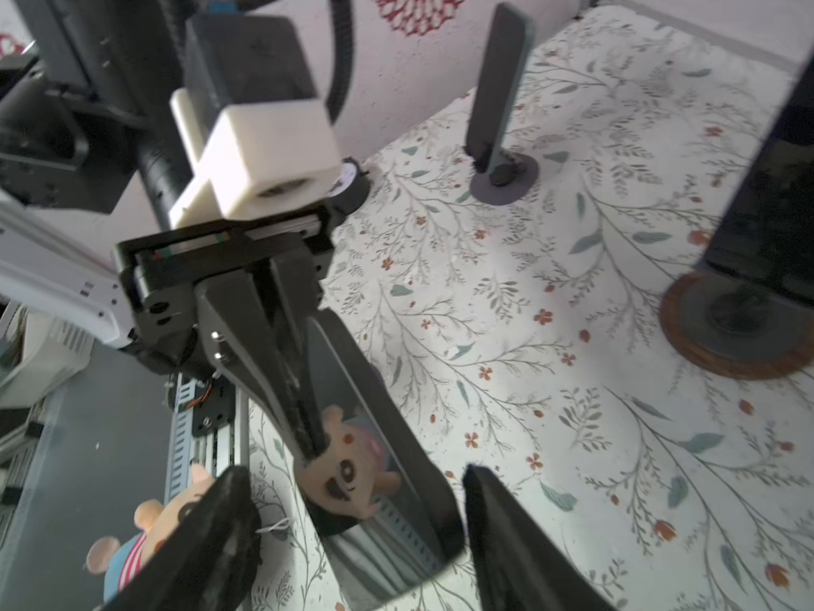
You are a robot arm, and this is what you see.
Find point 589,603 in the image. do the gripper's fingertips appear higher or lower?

higher

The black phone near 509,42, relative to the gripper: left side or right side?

right

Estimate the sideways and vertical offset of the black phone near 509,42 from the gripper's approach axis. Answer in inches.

5.9 inches to the right and 4.8 inches up

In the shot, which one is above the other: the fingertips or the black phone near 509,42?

the black phone near 509,42

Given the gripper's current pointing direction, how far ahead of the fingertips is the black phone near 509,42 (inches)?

13.3 inches

